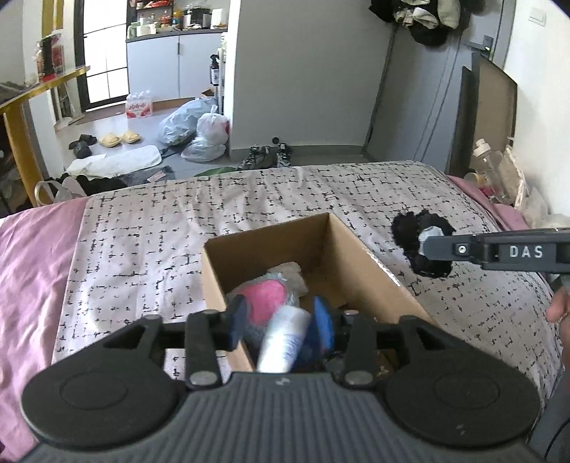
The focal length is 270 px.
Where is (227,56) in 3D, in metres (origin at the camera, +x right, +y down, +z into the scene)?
(-0.296, -1.007, 1.200)

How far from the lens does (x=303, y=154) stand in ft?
5.193

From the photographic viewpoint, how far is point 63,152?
4.780 ft

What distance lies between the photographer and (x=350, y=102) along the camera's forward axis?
1.468 m

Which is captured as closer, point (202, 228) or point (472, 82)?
point (202, 228)

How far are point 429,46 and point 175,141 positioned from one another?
1.534 meters

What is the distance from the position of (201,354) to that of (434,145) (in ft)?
4.849

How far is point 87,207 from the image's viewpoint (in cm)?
41.0

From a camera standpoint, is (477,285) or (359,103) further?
(359,103)

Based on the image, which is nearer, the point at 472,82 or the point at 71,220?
the point at 71,220

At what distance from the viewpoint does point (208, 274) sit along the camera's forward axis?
0.821 ft

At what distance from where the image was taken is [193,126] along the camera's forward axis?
140.5cm

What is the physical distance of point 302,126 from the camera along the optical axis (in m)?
1.502

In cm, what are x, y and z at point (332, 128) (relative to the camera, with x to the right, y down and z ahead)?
(32.5, -70.3, 157.5)

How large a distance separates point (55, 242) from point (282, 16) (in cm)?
135.5

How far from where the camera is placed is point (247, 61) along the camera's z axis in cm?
112.8

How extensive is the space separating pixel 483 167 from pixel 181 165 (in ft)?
4.759
